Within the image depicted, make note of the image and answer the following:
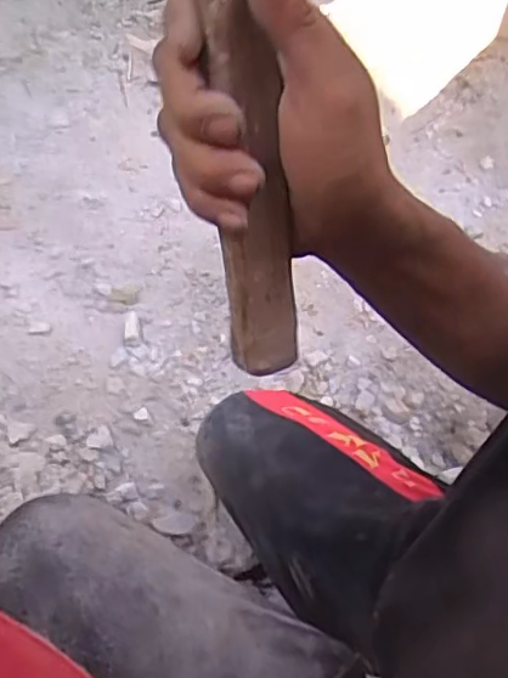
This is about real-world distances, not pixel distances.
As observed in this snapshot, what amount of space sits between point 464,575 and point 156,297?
0.78 meters

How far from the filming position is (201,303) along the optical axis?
1035mm

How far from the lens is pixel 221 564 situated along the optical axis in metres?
0.74

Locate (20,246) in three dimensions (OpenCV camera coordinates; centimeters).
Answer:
(-36.6, -14.6, 108.8)

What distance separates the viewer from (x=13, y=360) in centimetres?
98.2

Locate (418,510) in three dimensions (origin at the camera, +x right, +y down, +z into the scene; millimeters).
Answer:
(136, 142, 565)

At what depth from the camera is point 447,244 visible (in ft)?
1.13

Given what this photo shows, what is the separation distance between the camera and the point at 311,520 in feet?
1.95

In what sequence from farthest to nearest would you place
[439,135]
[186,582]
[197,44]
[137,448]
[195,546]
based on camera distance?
[439,135] > [137,448] > [195,546] > [186,582] > [197,44]

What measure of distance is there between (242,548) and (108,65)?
104.5 cm

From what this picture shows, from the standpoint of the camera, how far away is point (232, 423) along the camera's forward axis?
731 mm

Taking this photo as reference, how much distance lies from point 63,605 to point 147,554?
2.26 inches

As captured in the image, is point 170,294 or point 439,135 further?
point 439,135

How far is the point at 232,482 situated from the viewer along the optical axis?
2.208 ft

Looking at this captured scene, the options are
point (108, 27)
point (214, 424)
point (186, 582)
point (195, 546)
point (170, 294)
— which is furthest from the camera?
point (108, 27)

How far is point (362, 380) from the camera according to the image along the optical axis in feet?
3.21

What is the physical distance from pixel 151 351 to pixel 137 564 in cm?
61.1

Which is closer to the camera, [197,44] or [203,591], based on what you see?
[197,44]

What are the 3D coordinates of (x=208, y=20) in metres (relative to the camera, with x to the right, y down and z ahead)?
(-0.017, -0.120, 0.257)

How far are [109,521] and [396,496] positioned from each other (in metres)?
0.28

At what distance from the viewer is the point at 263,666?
395 mm

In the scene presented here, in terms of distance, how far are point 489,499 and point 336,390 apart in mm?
650

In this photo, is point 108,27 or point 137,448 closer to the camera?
point 137,448
